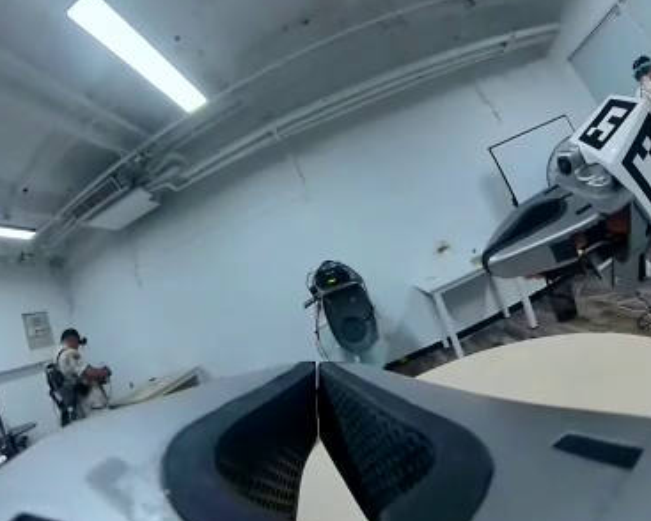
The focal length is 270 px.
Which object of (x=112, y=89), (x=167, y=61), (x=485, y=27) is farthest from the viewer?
(x=485, y=27)

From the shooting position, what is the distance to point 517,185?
2.303 meters

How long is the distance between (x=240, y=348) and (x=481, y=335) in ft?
8.409

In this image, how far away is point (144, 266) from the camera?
3096 mm

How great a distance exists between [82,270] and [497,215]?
5636mm

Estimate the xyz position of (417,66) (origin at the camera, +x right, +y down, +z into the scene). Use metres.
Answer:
(0.917, -1.845, 2.127)

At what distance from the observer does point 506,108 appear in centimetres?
257.4

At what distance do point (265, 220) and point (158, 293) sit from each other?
1.696 m

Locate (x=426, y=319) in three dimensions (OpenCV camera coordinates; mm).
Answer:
(1035, 619, 2673)

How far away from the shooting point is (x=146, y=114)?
7.352 ft

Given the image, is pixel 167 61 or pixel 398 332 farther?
pixel 398 332

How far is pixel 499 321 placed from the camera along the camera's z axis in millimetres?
2576

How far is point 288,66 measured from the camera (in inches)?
94.53

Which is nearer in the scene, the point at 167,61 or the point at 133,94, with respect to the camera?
the point at 167,61

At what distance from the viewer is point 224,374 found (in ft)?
9.571

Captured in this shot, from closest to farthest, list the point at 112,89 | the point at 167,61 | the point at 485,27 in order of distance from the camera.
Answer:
1. the point at 167,61
2. the point at 112,89
3. the point at 485,27

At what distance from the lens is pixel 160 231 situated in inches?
121.51

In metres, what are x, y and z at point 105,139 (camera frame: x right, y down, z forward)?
(-2.217, -1.186, 2.035)

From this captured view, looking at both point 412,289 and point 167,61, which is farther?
point 412,289

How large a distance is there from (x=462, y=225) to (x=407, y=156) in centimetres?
94.7

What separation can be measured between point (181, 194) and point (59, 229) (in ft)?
6.024

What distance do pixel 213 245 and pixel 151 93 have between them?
180.3 centimetres

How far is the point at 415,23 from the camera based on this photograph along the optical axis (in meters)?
2.327
